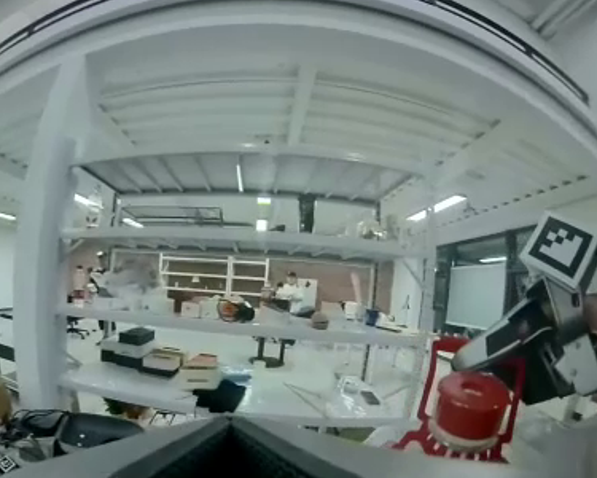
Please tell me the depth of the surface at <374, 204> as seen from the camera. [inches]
71.9

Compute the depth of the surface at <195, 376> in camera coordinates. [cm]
98.2

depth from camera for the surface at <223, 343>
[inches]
161.4

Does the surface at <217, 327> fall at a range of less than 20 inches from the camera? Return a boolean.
false

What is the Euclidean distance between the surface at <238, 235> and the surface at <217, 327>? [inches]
16.7

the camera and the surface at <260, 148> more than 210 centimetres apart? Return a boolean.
false

